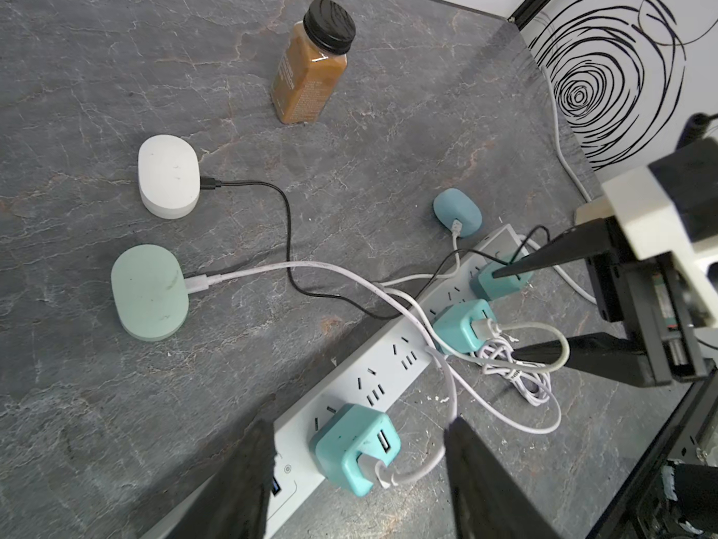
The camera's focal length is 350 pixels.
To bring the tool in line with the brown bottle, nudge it left.
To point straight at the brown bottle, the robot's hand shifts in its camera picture up.
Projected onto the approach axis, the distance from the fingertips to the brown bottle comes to 25.9 cm.
